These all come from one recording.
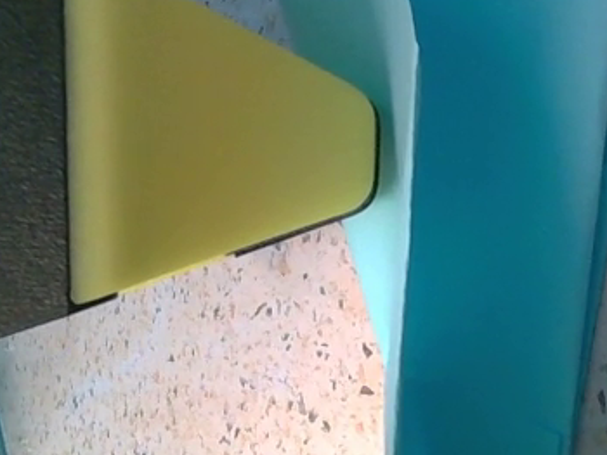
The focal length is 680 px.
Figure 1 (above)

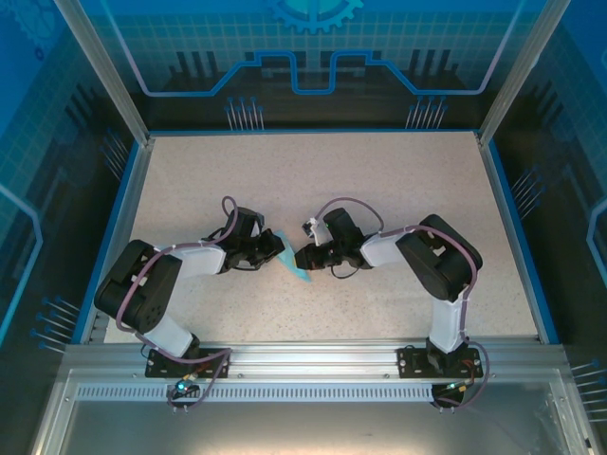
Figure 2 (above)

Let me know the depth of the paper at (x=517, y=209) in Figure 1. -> 0.095 m
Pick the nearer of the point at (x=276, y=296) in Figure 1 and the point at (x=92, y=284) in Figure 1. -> the point at (x=92, y=284) in Figure 1
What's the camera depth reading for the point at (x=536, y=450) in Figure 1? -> 0.089 m
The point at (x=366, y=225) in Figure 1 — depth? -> 0.124 m
